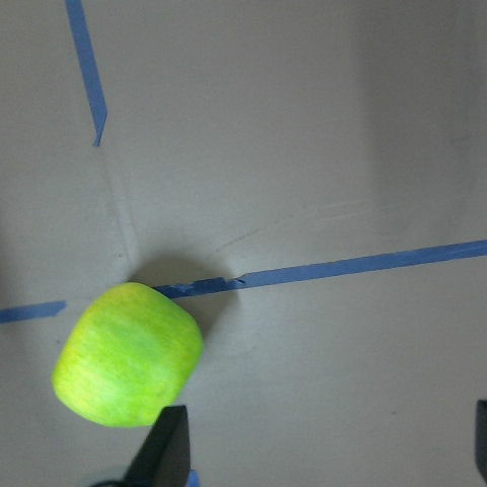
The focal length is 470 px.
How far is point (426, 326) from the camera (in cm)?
30.6
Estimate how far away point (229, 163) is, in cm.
28.7
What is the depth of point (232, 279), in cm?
30.6
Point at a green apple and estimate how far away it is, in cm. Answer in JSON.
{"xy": [131, 354], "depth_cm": 26.1}
